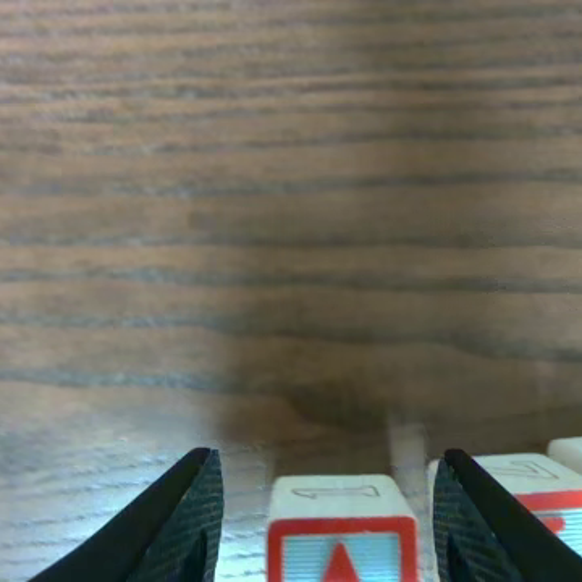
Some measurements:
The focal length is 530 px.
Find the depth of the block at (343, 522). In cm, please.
About 10.0 centimetres from the camera.
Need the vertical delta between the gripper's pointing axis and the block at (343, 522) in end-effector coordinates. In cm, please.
1.2 centimetres down.
